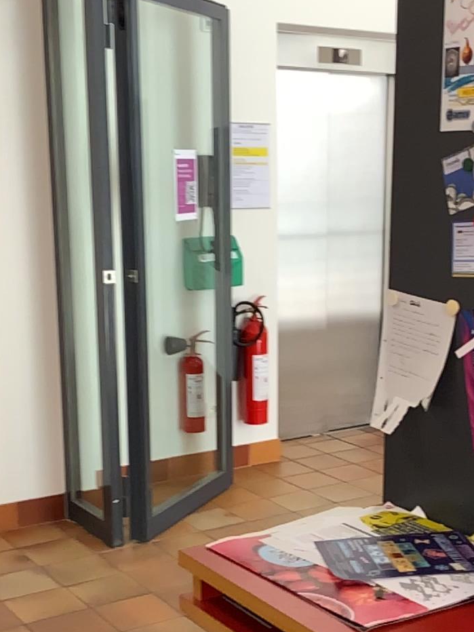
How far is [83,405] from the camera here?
16.2 feet

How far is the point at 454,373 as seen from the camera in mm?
2066

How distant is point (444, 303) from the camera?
6.89ft

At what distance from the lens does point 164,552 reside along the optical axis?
178 inches

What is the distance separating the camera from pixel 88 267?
4.79m

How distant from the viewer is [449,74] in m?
2.02

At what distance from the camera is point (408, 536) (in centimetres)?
203

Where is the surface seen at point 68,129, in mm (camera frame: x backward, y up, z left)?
(-4782, 790, 719)

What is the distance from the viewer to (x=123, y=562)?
14.5 ft

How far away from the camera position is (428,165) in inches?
82.0
